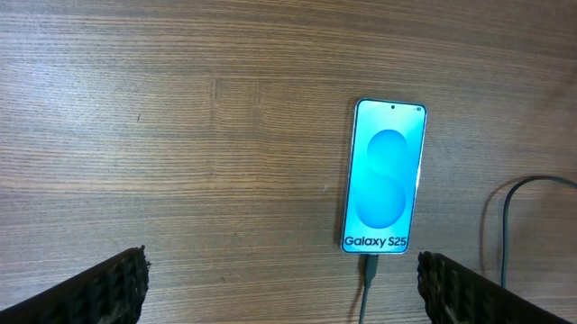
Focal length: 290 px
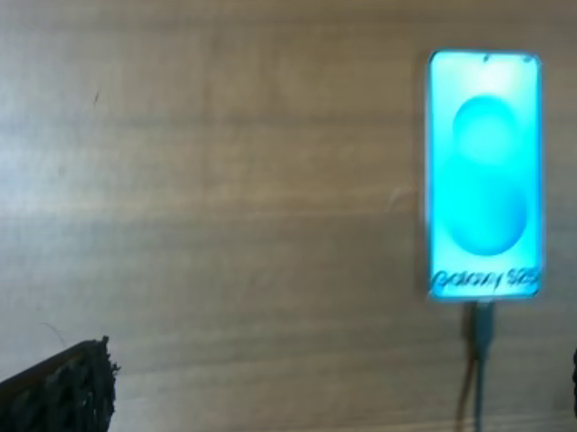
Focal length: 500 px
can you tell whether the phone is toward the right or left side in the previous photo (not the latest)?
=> Right.
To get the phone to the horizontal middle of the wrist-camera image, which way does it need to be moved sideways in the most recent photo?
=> Left.
